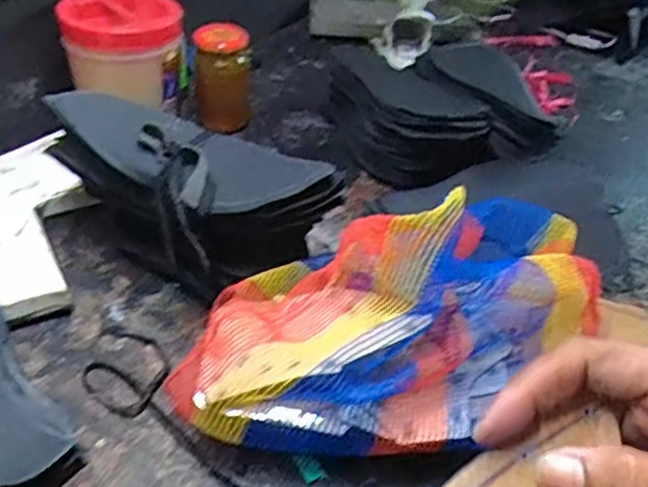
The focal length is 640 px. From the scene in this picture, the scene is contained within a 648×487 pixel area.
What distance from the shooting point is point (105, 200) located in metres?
0.518

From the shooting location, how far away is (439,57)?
0.759 meters

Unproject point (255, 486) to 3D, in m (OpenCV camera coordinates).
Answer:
(-0.041, 0.147, 0.385)

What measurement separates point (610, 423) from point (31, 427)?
0.287 m

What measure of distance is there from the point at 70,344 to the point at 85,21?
34.3cm

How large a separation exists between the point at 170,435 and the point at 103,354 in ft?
0.305

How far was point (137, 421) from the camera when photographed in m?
0.423

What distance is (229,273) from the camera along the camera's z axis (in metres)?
0.485

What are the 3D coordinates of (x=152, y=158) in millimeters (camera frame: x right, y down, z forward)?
(-128, -63, 476)

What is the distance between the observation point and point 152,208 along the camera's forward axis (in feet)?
1.594

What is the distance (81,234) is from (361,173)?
11.97 inches

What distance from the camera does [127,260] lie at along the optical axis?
21.73 inches

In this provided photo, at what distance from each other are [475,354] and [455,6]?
0.961m

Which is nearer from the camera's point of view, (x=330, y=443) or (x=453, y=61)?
(x=330, y=443)

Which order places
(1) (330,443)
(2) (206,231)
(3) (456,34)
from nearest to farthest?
(1) (330,443) → (2) (206,231) → (3) (456,34)

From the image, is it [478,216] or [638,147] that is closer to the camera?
[478,216]

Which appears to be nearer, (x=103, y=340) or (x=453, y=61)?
(x=103, y=340)

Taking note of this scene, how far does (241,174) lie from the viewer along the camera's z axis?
0.453m

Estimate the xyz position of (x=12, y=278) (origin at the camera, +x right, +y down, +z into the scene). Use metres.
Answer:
(-0.241, 0.027, 0.493)

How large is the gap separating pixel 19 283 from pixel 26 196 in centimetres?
12.3

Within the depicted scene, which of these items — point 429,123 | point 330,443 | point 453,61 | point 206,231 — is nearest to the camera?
point 330,443

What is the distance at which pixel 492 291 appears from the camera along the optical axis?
0.417 meters

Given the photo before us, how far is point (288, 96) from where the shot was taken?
0.862 metres
